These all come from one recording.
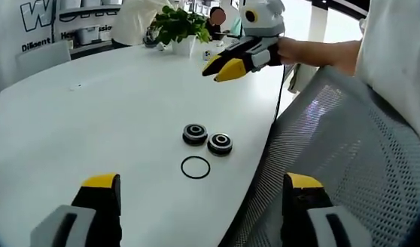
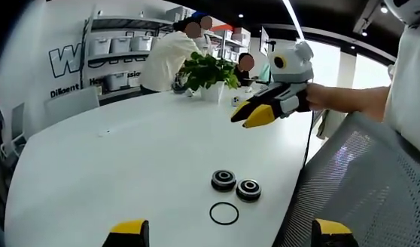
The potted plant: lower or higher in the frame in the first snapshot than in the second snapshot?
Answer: higher
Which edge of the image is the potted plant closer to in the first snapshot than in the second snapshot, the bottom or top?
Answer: top
